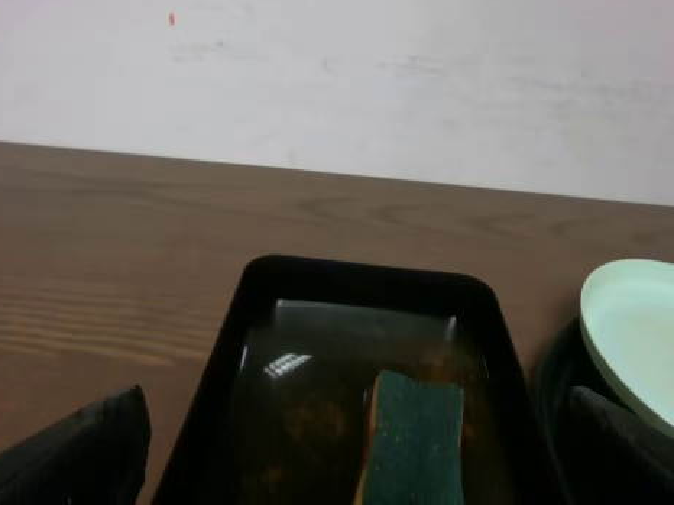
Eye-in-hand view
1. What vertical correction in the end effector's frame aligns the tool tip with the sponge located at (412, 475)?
5 in down.
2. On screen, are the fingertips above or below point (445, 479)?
Above.
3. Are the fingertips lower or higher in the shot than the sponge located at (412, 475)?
Higher.
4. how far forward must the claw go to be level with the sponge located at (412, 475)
3 in forward.
